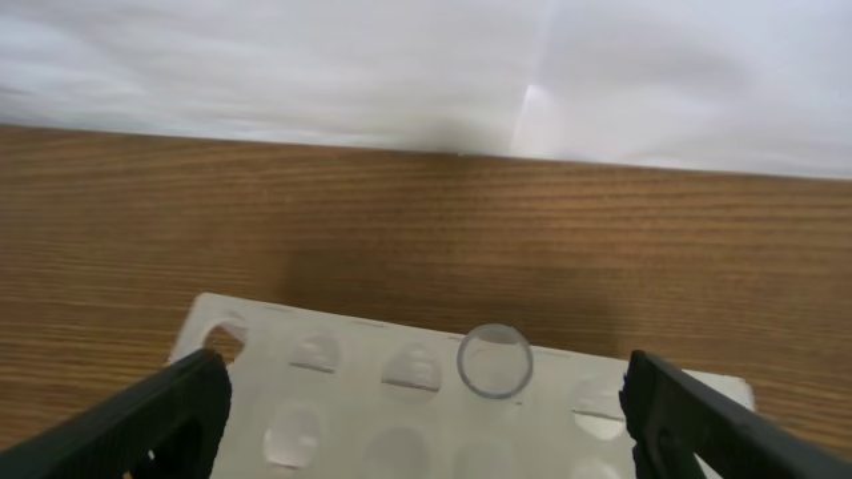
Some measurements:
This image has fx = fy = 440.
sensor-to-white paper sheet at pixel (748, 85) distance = 22.8 cm
